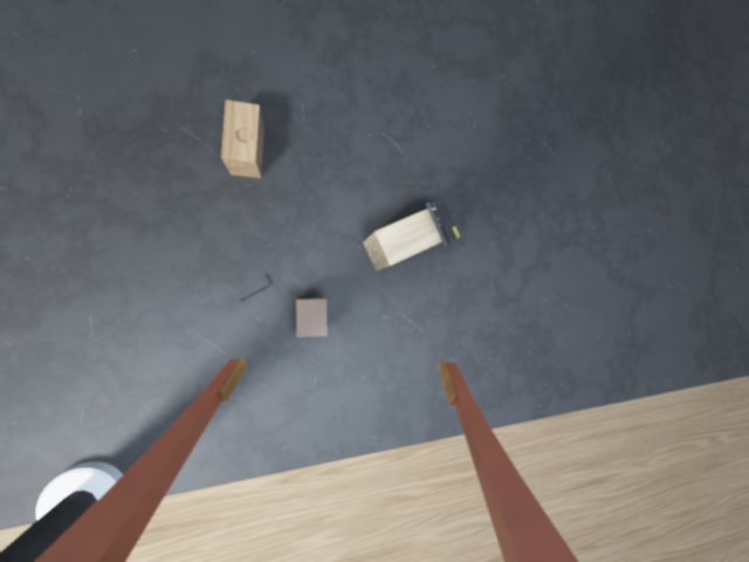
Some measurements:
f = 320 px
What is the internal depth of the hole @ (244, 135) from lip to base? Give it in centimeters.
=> 0.5 cm.
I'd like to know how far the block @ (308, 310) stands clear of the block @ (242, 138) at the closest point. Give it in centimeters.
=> 19.2 cm.
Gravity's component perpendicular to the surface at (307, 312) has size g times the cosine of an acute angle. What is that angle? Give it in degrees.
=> 0 deg.
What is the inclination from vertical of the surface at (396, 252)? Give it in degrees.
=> 90 deg.
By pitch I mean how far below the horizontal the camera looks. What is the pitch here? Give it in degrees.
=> 77 deg.
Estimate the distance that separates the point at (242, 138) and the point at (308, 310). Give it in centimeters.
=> 24.8 cm.
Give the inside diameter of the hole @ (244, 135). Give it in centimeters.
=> 2.1 cm.
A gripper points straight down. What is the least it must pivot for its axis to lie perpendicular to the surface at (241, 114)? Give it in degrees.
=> 0 deg.
